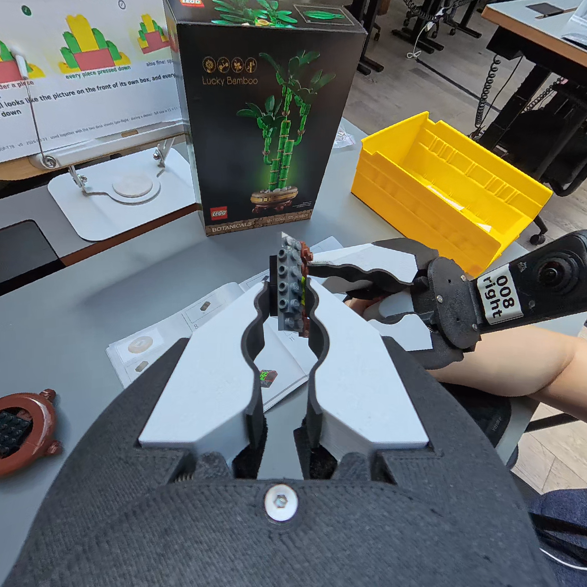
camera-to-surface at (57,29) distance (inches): 11.1
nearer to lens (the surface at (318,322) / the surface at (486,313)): surface at (318,322)
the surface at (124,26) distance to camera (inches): 12.3
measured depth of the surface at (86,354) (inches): 13.3
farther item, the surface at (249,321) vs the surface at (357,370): surface at (249,321)
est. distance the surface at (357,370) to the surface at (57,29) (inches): 16.6
